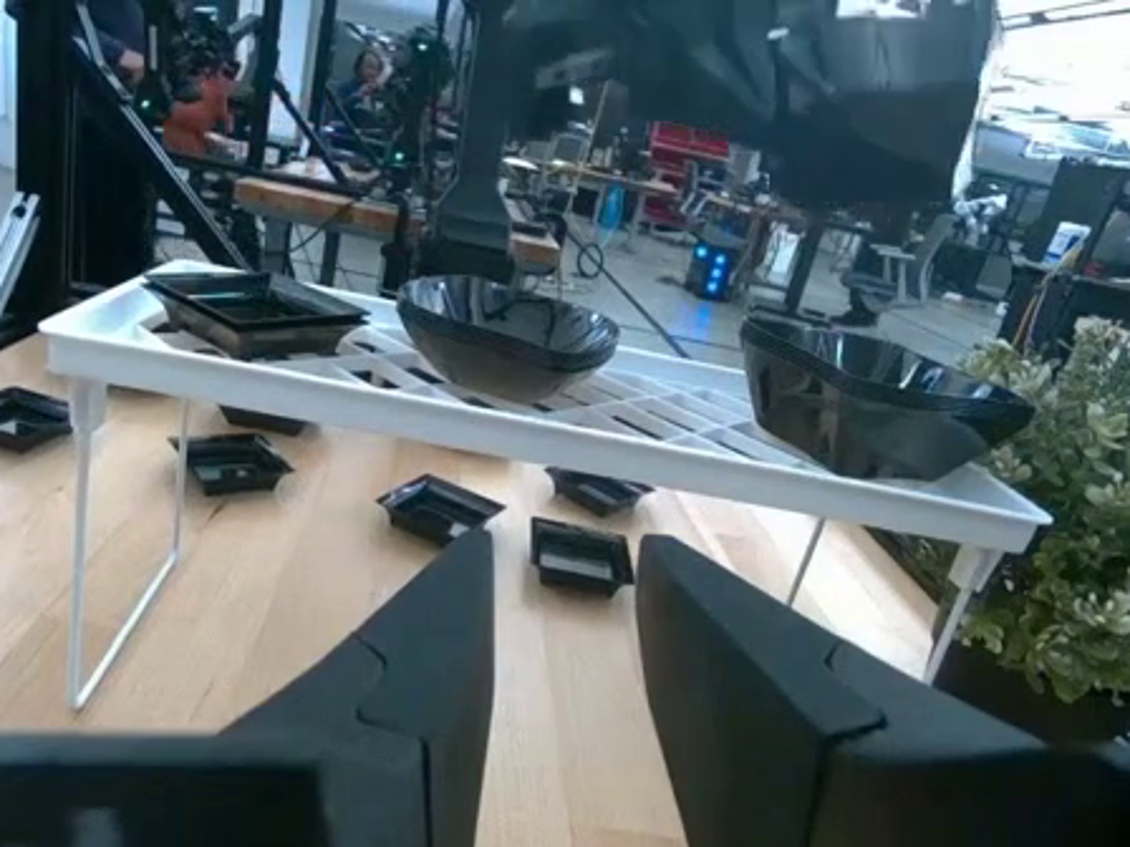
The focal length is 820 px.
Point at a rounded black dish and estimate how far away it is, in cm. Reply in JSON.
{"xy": [513, 344], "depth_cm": 26.3}
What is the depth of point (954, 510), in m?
0.266
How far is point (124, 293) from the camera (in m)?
0.285
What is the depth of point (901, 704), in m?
0.063
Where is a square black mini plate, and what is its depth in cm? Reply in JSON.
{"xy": [432, 507], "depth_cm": 49.0}
